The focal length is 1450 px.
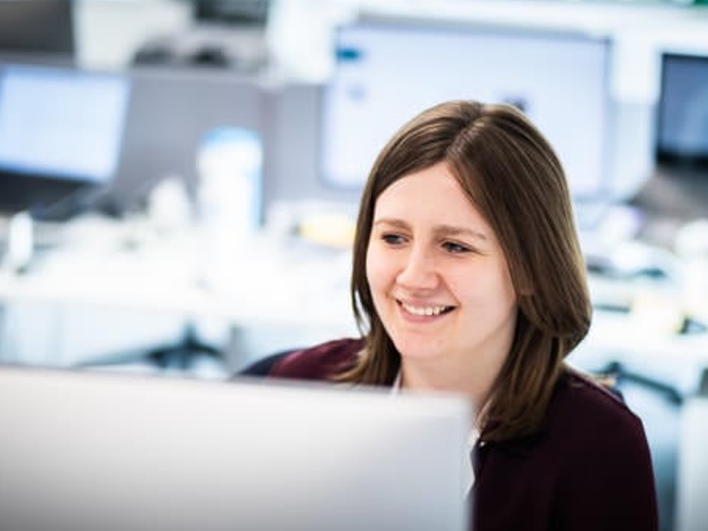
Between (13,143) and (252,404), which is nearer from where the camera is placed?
(252,404)

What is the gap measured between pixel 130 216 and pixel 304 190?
420 millimetres

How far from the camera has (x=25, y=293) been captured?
117 inches

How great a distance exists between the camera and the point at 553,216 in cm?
136

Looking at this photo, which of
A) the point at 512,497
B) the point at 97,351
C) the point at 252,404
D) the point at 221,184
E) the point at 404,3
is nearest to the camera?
the point at 252,404

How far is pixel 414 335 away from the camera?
4.46ft

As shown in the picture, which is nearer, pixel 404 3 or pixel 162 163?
pixel 162 163

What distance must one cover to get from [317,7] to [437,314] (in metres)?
4.74

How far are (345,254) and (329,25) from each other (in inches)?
115

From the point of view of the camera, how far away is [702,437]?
280 cm

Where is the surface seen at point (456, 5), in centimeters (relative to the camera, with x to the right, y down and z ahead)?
(43, -109, 609)

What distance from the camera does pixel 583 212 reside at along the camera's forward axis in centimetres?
329

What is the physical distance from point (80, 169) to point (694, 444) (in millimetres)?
1537

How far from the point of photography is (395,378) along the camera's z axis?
150 centimetres

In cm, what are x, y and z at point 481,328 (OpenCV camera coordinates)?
(12, 6, 135)

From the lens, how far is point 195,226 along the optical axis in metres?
3.41

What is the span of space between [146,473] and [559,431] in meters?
0.64

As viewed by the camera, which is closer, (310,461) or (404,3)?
(310,461)

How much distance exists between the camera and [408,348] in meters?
1.37

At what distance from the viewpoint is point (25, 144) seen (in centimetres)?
347

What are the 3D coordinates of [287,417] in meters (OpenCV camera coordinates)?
(-0.03, 0.08, 0.75)

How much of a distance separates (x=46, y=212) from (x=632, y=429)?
7.60 ft

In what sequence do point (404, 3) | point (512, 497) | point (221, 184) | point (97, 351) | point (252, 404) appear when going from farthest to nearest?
point (404, 3) → point (97, 351) → point (221, 184) → point (512, 497) → point (252, 404)
